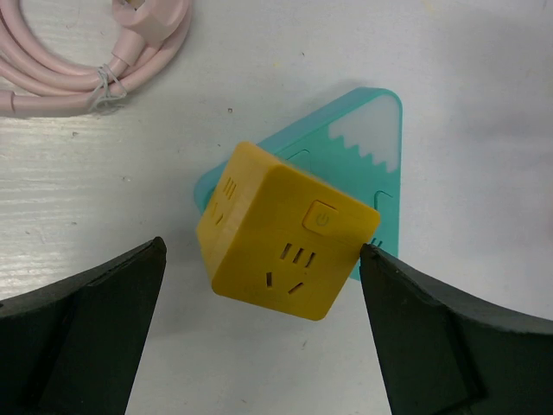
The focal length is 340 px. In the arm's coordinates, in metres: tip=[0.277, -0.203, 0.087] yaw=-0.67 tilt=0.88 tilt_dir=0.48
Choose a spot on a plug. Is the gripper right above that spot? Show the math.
Plug: pixel (282, 237)
Spot straight below the gripper: (261, 249)
Offset right in the picture ≈ 0.002 m
Offset up in the picture ≈ 0.008 m
Picture right, in the arm's axes = (cos(yaw), sin(yaw)) = (cos(-0.67), sin(-0.67)) = (0.784, -0.621)
Picture up, in the arm's axes = (-sin(yaw), cos(yaw)) = (0.621, 0.784)
Move = offset right × picture right + offset up × picture up = 0.002 × (0.784, -0.621) + 0.008 × (0.621, 0.784) = (0.007, 0.005) m
Goal = tip + move = (0.277, -0.203) + (0.007, 0.005) = (0.284, -0.198) m
Length of the move = √(0.007² + 0.005²) = 0.009 m
Lined up (within 0.02 m)? 0.009 < 0.02, so yes
